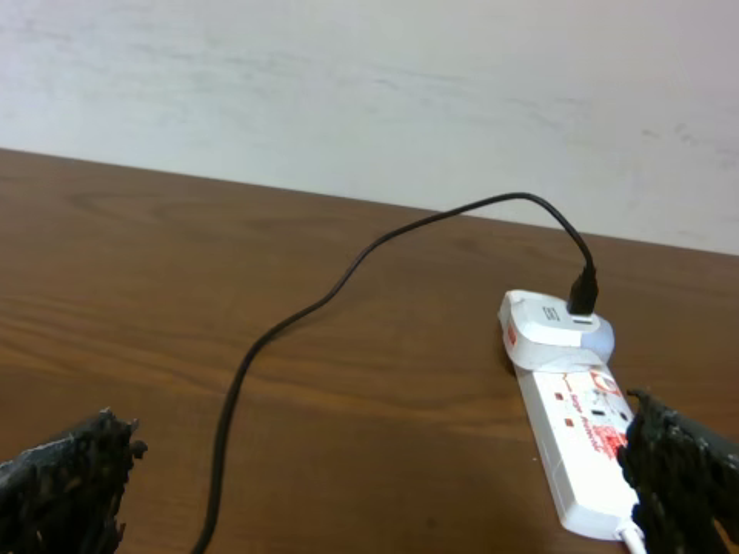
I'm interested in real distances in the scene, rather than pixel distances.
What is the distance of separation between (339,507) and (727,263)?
1.771 ft

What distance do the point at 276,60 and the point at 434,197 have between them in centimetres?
24.3

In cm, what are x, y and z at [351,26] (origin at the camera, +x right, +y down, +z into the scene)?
(-1.9, -26.5, 52.5)

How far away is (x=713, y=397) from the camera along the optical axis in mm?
371

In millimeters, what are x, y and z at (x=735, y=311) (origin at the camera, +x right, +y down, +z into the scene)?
(353, 33, 481)

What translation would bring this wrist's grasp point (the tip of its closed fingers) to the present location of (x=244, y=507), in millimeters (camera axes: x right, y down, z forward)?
(-63, 84, 161)

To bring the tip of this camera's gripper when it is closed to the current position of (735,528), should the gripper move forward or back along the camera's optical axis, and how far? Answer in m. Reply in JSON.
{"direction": "back", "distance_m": 0.025}

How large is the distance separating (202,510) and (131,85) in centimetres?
49.7

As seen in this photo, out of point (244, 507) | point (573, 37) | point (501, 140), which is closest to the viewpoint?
point (244, 507)

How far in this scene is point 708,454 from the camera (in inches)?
2.92

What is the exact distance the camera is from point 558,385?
1.067 feet

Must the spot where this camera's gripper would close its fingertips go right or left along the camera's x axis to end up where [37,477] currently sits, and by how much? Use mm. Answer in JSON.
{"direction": "left", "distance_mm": 48}

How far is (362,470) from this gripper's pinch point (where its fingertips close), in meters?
0.202

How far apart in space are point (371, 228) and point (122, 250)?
24.6cm

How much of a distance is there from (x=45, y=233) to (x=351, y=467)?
1.223 ft

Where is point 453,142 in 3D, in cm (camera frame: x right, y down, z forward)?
(9.8, -15.8, 58.4)

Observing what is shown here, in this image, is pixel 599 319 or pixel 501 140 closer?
pixel 599 319

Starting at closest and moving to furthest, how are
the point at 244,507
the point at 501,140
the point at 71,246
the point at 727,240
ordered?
the point at 244,507, the point at 71,246, the point at 501,140, the point at 727,240

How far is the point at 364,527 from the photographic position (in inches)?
10.01

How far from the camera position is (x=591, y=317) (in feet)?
1.140

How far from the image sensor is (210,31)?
0.532 meters

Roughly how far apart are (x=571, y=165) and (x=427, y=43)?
0.726 ft

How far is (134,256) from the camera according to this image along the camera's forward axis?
1.456 feet

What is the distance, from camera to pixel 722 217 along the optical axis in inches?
24.18

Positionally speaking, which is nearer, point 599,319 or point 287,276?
point 599,319

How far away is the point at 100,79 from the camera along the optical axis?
0.562 m
